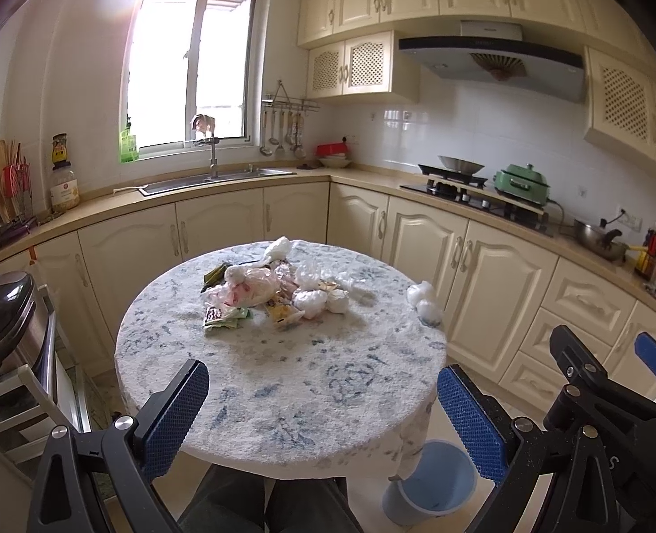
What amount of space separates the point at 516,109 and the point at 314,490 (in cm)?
183.0

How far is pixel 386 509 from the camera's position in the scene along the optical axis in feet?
1.96

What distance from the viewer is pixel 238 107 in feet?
5.34

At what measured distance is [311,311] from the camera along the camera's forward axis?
16.29 inches

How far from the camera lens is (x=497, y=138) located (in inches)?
48.70

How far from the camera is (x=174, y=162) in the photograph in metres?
1.35

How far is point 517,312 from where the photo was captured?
92.1 cm

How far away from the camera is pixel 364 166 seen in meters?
2.01

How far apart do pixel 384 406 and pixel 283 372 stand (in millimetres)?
131

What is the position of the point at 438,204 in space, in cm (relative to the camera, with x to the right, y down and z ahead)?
(46.7, -26.7, 108.6)

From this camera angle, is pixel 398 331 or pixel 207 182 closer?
pixel 398 331

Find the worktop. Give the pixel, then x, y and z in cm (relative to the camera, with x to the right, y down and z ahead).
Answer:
[276, 374], at (-6.4, 13.3, 31.7)

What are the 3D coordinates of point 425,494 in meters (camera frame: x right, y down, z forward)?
(0.335, 0.749, 0.635)

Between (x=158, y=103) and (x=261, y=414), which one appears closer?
(x=261, y=414)

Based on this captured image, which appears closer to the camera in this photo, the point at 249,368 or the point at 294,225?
the point at 249,368

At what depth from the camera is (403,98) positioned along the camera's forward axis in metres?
1.44

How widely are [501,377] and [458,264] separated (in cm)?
57.9

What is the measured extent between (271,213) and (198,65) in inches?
46.41
